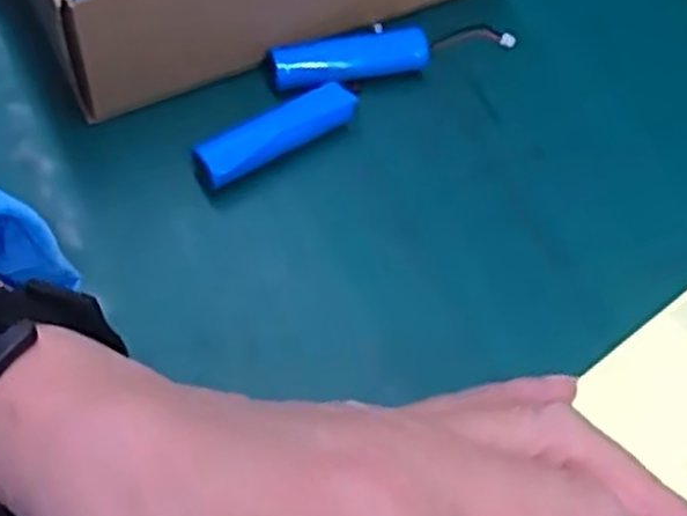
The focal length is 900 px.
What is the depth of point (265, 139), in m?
0.35
